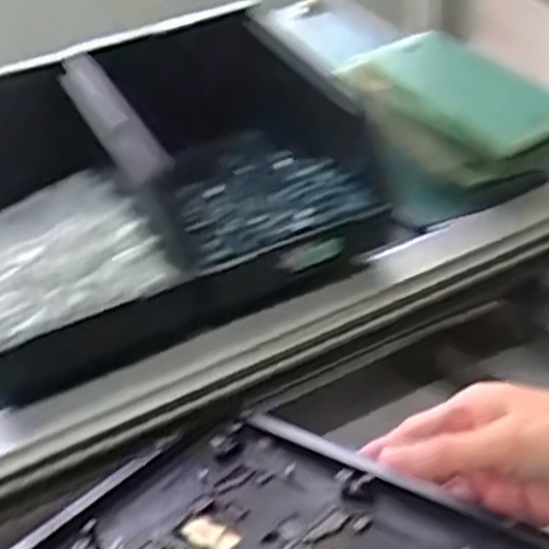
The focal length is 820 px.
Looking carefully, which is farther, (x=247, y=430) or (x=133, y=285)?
(x=133, y=285)

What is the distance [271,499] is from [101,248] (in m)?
0.21

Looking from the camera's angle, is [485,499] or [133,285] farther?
[133,285]

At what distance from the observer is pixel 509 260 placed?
613 mm

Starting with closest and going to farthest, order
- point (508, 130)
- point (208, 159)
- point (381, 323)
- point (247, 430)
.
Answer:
point (247, 430), point (381, 323), point (508, 130), point (208, 159)

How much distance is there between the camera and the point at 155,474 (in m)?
0.46

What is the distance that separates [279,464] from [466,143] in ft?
1.08

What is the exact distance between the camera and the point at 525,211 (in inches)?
24.42

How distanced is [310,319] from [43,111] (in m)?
0.27

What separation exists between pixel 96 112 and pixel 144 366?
17.7 centimetres

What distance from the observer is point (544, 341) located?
67.8cm

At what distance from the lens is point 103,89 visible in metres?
0.59

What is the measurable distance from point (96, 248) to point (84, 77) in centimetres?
13.3

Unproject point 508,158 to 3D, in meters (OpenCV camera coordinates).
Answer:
(0.184, -0.091, 0.657)

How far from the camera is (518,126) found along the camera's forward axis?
65.1 cm

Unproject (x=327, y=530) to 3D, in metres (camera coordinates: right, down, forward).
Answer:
(0.027, 0.130, 0.411)

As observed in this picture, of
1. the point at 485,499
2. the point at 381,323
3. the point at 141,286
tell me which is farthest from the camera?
the point at 381,323

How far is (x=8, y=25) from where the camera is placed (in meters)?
0.94

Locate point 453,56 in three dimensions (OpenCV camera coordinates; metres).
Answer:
(0.147, -0.178, 0.690)

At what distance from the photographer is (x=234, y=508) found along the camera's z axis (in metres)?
0.44

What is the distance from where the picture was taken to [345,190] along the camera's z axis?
23.47 inches

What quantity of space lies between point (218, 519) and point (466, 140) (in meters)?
0.38

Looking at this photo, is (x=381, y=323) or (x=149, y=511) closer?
(x=149, y=511)
